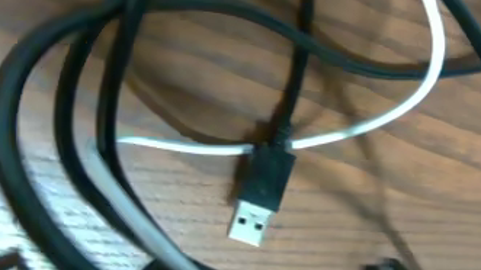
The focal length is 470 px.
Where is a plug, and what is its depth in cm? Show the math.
Location: (271, 161)
Opposite edges: (245, 243), (275, 147)
Size in pixels = sqrt((275 - 245)^2 + (243 - 147)^2) = 101 px
Physical size ≈ 3.8 cm
Distance = focal length * physical size / size in pixels = 470 * 3.8 / 101 = 17.7 cm
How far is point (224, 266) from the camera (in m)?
0.173
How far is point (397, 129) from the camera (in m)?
0.193
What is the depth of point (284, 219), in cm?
18.0
